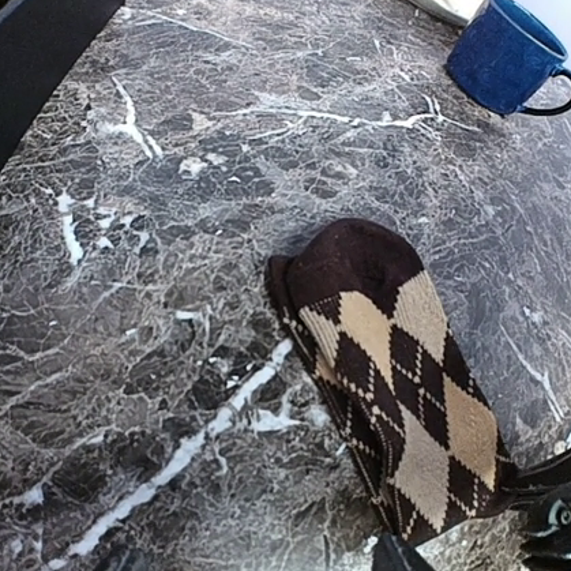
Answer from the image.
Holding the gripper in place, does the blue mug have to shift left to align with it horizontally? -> yes
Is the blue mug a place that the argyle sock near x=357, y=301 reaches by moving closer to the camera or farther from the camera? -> farther
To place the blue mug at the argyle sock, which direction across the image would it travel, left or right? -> left
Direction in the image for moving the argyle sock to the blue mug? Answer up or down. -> up
